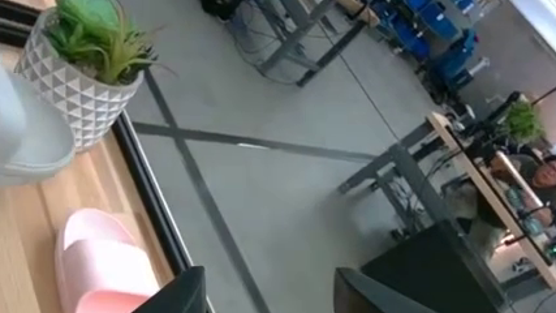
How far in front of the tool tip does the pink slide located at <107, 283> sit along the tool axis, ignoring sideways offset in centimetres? 26.2
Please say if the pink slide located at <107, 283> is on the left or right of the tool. left
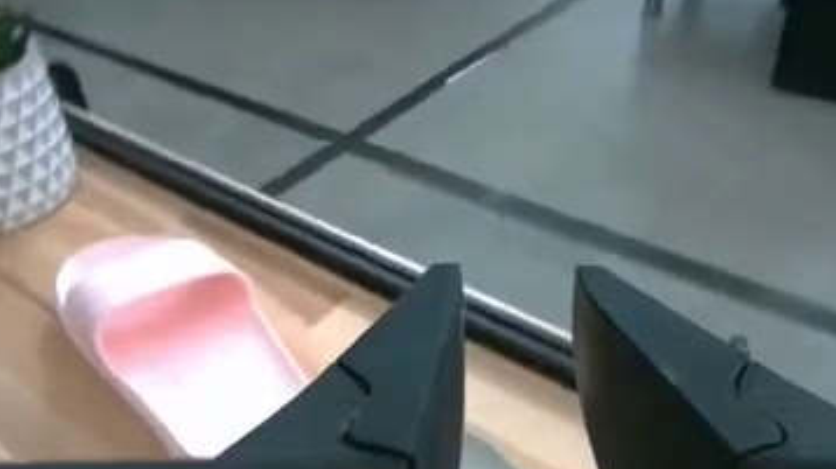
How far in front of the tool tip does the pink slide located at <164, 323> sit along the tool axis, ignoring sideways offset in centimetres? 29.2
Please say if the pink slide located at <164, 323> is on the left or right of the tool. left
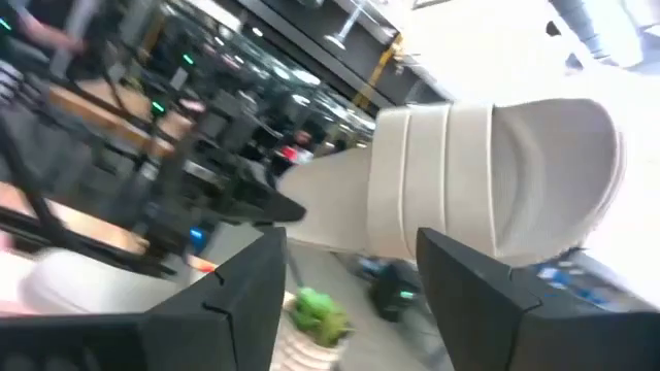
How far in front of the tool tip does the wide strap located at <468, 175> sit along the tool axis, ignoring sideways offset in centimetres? 10.6
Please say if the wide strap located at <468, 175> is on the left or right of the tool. right
